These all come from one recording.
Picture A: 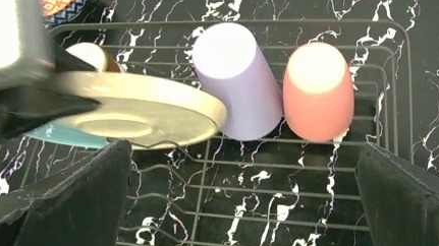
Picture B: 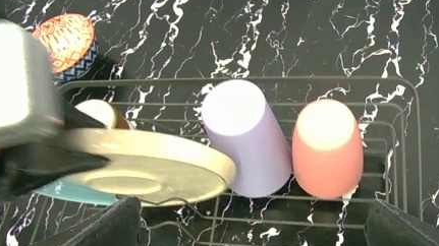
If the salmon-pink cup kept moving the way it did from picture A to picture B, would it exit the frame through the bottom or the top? The bottom.
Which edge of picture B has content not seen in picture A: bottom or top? Top.
